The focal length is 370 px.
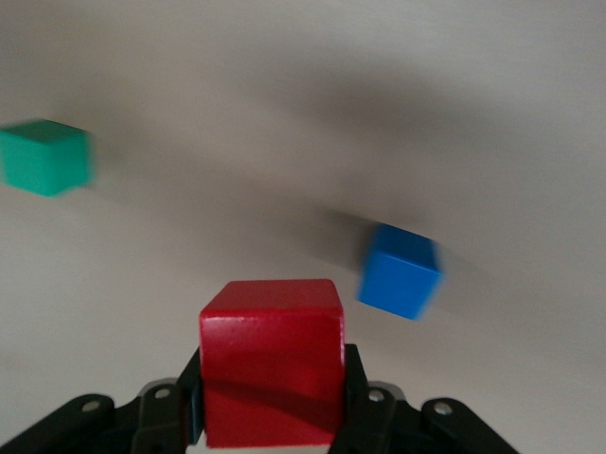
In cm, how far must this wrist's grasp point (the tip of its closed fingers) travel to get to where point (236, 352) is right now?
4.3

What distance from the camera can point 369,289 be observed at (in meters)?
0.280

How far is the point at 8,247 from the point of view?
41.5 centimetres

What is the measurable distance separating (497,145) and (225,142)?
0.685 ft

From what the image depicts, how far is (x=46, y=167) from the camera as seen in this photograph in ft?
0.979

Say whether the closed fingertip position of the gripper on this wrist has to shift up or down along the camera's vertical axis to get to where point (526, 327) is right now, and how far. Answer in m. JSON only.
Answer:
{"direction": "down", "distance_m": 0.028}

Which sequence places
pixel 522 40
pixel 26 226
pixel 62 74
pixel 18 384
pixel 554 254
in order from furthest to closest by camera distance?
pixel 18 384, pixel 26 226, pixel 62 74, pixel 554 254, pixel 522 40

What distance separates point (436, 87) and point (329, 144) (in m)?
0.085

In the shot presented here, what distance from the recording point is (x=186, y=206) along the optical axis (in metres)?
0.340

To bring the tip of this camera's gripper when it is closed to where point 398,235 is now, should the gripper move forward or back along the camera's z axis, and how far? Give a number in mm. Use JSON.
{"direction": "forward", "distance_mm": 132}

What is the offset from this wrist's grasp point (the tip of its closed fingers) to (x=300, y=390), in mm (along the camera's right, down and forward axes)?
(9, -3, -36)

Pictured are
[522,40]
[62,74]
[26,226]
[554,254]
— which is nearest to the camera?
[522,40]

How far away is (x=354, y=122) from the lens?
276 millimetres

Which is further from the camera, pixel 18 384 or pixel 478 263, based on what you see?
pixel 18 384

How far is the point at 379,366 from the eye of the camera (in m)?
0.374

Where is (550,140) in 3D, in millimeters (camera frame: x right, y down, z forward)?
(171, -61, 252)

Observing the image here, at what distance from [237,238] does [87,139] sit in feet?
0.535

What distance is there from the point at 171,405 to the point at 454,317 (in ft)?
0.928

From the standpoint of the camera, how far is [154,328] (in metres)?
0.421

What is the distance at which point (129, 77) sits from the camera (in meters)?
0.297

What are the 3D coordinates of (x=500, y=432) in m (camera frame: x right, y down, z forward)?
(0.203, 0.213, 0.378)

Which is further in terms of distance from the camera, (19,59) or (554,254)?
(19,59)

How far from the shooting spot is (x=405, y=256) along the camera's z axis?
0.268m

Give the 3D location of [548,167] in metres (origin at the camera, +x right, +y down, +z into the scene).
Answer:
(0.174, -0.043, 0.260)

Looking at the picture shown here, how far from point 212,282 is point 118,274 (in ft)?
0.364

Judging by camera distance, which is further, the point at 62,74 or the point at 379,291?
the point at 62,74

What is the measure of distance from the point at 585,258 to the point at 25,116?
19.53 inches
